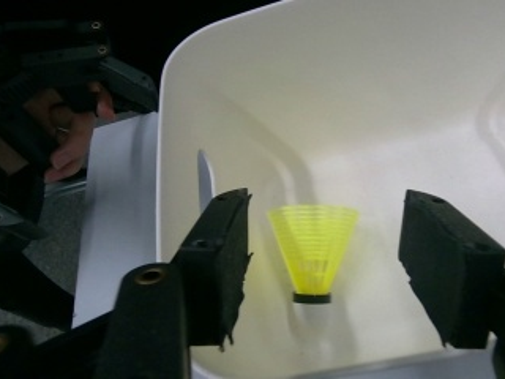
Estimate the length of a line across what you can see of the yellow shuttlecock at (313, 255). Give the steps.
True span ~ 6.3 cm
Edge pixels: (313, 206), (313, 302)
Span in the image = 302 - 206 = 96 px
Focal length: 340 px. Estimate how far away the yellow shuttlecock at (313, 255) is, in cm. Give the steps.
Depth = focal length * true span / span in the image = 340 * 6.3 / 96 = 22.3 cm
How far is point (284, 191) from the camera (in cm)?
29.7
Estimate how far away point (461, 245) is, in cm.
7.3
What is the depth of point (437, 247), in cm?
8.2
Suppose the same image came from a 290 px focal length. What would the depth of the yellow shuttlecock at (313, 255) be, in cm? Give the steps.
Depth = focal length * true span / span in the image = 290 * 6.3 / 96 = 19.0 cm
